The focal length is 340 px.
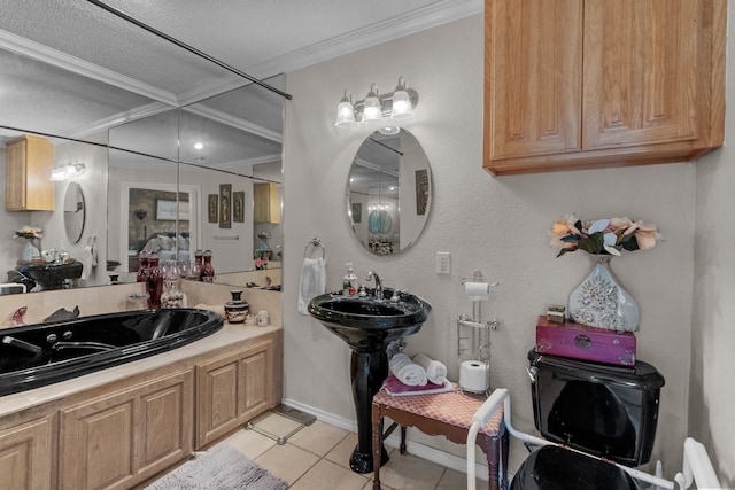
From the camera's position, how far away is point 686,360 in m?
1.45

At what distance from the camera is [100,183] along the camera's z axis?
2.74 meters

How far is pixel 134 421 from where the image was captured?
171cm

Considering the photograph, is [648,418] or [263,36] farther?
[263,36]

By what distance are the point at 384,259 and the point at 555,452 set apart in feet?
4.24

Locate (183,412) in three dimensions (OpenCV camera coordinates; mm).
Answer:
(-1039, 945, 1937)

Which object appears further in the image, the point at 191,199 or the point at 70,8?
the point at 191,199

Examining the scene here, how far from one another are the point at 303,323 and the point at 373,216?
95cm

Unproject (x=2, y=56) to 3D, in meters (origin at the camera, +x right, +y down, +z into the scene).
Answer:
(-2.30, -1.19, 2.17)

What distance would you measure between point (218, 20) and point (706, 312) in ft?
9.28

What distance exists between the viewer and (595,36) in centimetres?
133

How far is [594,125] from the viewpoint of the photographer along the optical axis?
1.34m

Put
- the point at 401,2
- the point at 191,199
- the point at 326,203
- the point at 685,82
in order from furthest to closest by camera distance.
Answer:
1. the point at 191,199
2. the point at 326,203
3. the point at 401,2
4. the point at 685,82

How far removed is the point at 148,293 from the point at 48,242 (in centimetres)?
76

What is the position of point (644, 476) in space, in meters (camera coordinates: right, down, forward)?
(1.07, 0.90, 1.33)

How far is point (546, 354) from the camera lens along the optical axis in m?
1.49

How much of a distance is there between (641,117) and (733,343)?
0.81 metres

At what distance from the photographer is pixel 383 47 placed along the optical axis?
218 centimetres

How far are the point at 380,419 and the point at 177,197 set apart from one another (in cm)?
257

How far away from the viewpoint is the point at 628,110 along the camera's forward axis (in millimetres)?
1284

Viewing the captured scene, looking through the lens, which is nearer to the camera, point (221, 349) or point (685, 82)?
point (685, 82)

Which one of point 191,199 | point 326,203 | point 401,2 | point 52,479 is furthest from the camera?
point 191,199

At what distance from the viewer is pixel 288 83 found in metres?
2.59
